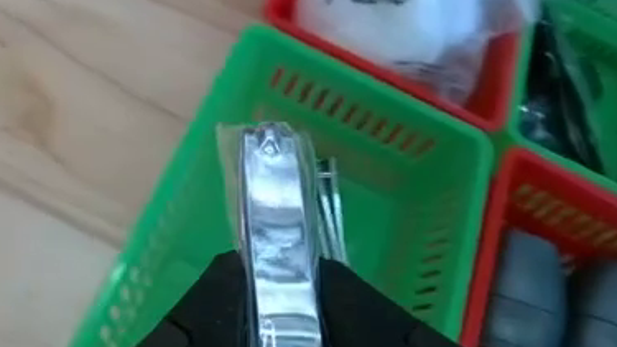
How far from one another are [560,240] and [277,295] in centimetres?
20.9

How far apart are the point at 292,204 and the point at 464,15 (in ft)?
0.53

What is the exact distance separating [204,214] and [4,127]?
98 mm

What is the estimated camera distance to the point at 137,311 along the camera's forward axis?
0.20 metres

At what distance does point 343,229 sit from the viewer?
25.3 centimetres

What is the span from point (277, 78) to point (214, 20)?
79mm

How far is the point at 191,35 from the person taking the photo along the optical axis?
0.28 meters

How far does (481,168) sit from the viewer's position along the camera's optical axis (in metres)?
0.23

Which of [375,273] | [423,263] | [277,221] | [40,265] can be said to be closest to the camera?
[277,221]

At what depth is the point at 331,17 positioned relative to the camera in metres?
0.24

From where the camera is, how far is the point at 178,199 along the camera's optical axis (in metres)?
0.18

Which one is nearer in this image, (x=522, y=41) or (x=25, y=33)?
(x=25, y=33)

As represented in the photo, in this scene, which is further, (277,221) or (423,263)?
(423,263)

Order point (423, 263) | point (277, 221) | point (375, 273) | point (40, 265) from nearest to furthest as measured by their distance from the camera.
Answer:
point (277, 221), point (40, 265), point (423, 263), point (375, 273)

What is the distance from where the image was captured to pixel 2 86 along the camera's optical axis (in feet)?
0.75

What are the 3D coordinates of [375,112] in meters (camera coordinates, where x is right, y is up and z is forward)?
(0.027, 0.026, 0.235)

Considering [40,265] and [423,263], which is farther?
[423,263]

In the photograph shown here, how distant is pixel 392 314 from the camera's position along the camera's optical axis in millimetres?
79

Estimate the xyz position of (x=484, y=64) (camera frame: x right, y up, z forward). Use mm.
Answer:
(81, 51, 269)

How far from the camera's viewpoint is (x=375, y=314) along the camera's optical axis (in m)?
0.08

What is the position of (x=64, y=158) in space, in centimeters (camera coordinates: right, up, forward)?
(-10.8, 0.7, 22.5)

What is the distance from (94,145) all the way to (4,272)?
0.07m
